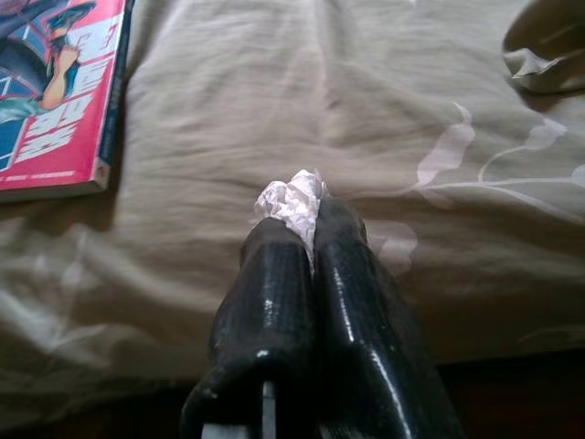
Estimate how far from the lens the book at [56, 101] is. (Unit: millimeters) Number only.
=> 245
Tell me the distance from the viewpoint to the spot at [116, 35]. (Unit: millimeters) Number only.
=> 277
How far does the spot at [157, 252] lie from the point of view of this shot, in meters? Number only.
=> 0.214
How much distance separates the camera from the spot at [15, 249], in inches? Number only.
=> 8.4
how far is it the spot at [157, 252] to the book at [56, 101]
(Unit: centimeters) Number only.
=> 13.2
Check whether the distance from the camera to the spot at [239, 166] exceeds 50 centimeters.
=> nope
